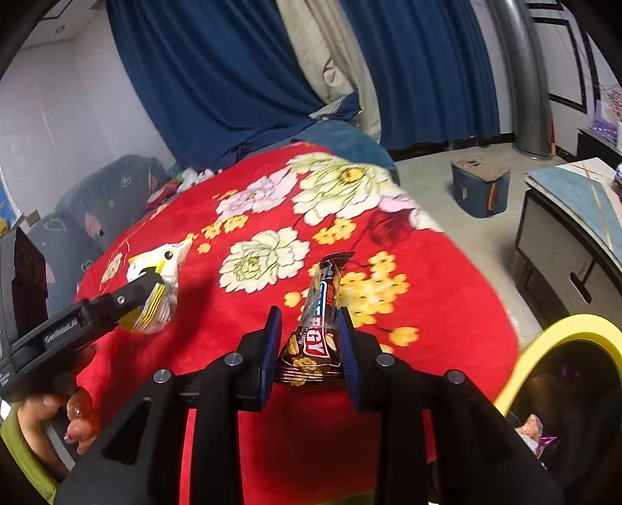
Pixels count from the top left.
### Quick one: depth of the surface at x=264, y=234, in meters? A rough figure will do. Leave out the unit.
0.30

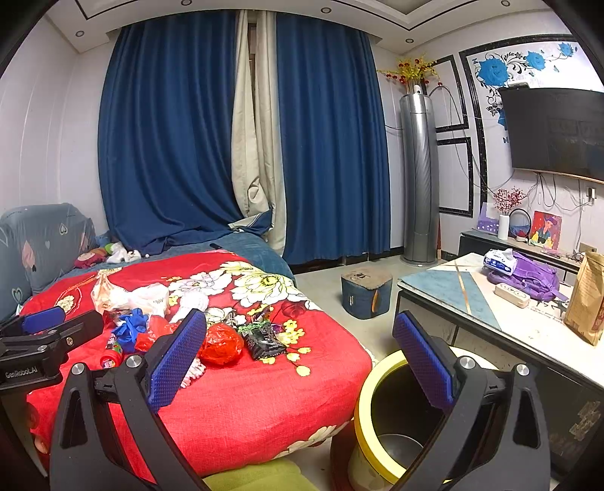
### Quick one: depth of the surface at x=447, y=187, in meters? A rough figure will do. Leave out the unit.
2.01

